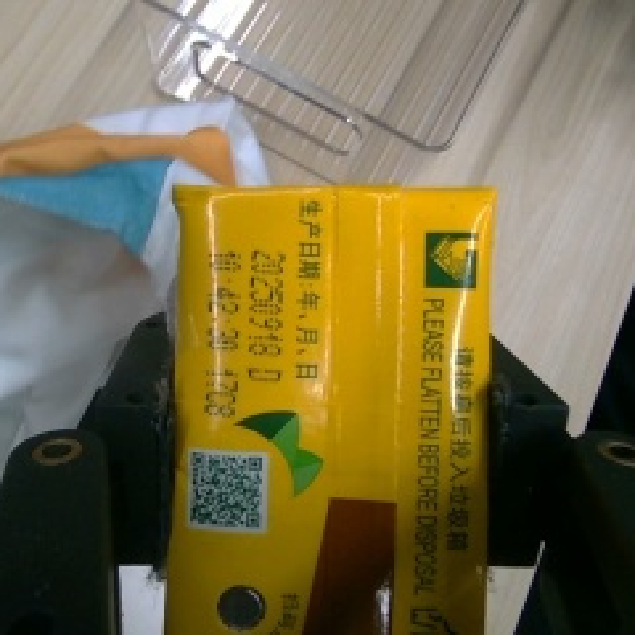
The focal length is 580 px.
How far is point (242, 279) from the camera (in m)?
0.078
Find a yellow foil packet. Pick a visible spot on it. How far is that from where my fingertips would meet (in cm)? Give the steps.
Where the fingertips would meet: at (303, 355), depth ≈ 11.4 cm
Yellow foil packet: at (329, 543), depth ≈ 7.7 cm
Ahead = object depth - fingertip depth = 7.7 - 11.4 = -3.7 cm
Right of the fingertips ≈ 0.1 cm
Down from the fingertips ≈ 2.3 cm
Distance = sqrt(ahead^2 + right^2 + down^2) = sqrt((-3.7)^2 + 0.1^2 + 2.3^2) = 4.4 cm
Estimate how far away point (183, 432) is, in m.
0.078
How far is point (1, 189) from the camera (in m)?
0.152
